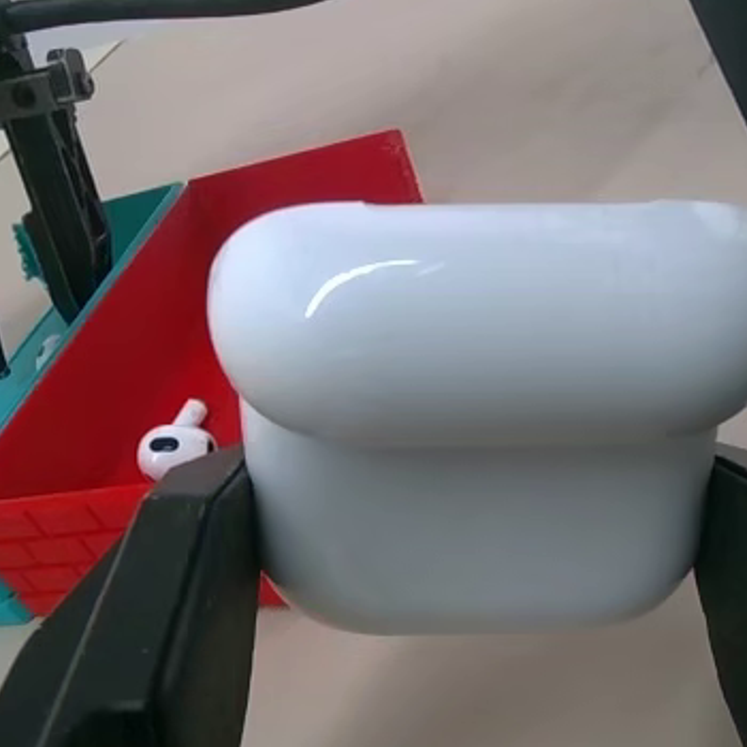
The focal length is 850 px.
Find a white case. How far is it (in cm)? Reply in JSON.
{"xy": [500, 408], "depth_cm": 7.3}
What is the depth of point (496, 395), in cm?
7.2
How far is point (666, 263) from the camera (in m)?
0.070
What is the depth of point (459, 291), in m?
0.070
